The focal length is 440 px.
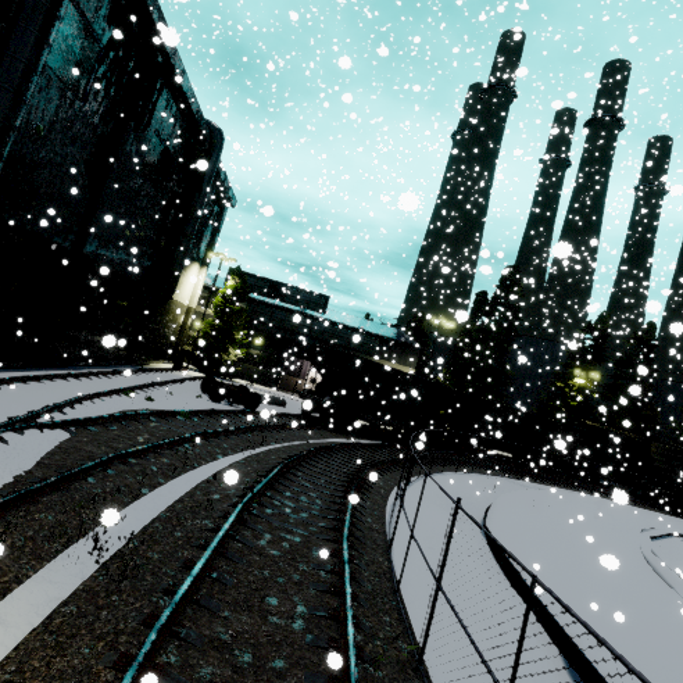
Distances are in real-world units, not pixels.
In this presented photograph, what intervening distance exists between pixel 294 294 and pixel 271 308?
4.16 m

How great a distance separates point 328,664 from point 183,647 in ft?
5.44

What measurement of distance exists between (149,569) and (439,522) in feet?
31.3

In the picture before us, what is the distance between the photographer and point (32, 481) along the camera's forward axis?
7.27 m

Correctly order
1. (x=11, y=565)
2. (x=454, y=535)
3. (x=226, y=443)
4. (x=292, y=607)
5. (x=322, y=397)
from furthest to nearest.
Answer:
1. (x=322, y=397)
2. (x=226, y=443)
3. (x=454, y=535)
4. (x=292, y=607)
5. (x=11, y=565)

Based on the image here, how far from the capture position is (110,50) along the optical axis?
16.1 metres

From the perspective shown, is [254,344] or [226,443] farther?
[254,344]

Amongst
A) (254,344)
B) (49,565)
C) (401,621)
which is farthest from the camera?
(254,344)

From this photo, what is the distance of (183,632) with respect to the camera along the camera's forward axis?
4.98 metres

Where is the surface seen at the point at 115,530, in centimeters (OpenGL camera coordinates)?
(-356, -294, -696)

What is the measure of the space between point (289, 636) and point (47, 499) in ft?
14.1

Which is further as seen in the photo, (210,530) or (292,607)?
(210,530)

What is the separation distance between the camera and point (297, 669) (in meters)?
5.12

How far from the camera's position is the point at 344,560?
7808 mm

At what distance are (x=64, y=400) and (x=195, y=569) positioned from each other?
9514mm

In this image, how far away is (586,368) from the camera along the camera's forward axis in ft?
152

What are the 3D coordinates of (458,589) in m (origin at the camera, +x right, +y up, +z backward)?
(2.20, -4.73, -9.22)

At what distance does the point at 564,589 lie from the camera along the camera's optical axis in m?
10.7

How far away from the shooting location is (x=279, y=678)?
16.1ft

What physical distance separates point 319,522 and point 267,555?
2.52 meters

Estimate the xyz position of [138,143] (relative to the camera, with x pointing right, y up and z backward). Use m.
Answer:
(-10.19, 9.87, -20.64)

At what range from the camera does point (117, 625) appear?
189 inches

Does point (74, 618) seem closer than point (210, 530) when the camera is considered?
Yes
